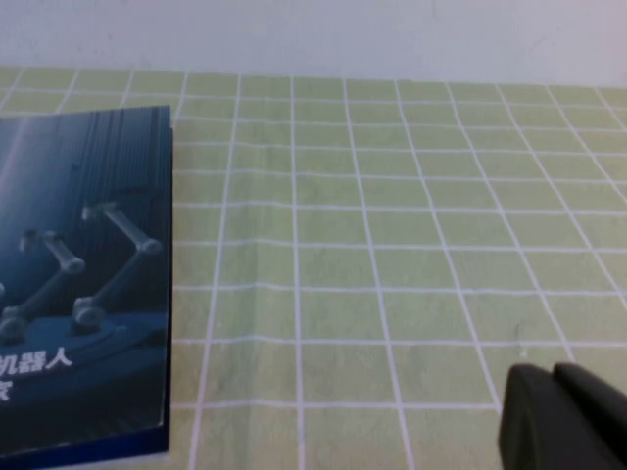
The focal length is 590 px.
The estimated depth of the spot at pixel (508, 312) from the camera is 35.5 centimeters.
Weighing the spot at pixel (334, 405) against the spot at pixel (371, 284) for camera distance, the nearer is the spot at pixel (334, 405).
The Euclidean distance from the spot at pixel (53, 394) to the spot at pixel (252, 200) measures 19.1 centimeters.
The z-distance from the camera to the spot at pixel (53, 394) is 27.7 centimeters.
